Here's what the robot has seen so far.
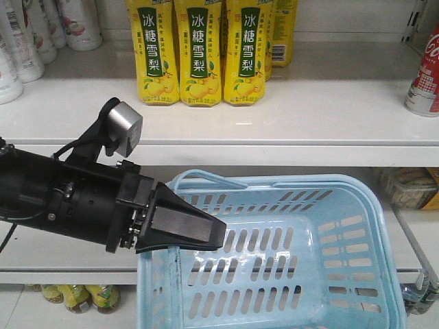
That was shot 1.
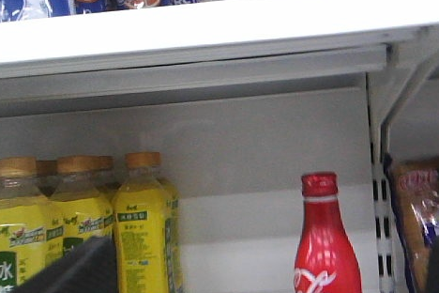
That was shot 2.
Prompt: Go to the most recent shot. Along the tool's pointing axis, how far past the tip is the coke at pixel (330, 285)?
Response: About 0.189 m.

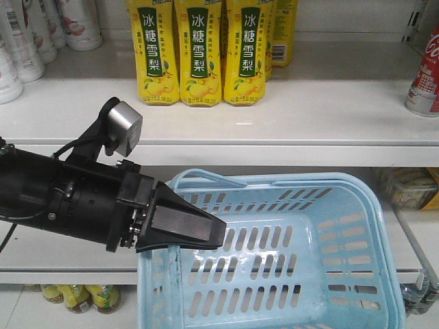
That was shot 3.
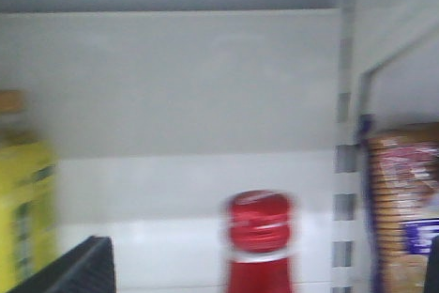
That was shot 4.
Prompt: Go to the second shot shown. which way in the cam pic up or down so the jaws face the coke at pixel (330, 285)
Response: Down.

